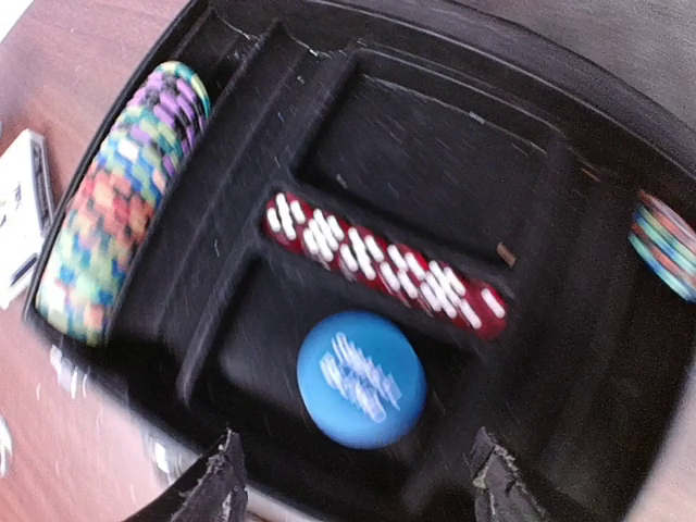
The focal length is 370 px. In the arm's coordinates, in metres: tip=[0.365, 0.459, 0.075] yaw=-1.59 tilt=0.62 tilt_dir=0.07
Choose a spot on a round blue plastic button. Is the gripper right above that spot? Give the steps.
Round blue plastic button: at (361, 377)
Spot straight below the gripper: (366, 421)
Offset right in the image ≈ -0.002 m
Offset up in the image ≈ 0.017 m
Image right, in the arm's axes = (cos(yaw), sin(yaw)) = (cos(-1.59), sin(-1.59)) = (-0.019, -1.000)
Image up, in the arm's axes = (-sin(yaw), cos(yaw)) = (1.000, -0.019)
Move = offset right × image right + offset up × image up = -0.002 × (-0.019, -1.000) + 0.017 × (1.000, -0.019) = (0.017, 0.002) m
Target = tip + move = (0.365, 0.459) + (0.017, 0.002) = (0.382, 0.461) m
Length of the move = √(0.017² + 0.002²) = 0.017 m
Lined up (within 0.02 m)? 0.017 < 0.02, so yes
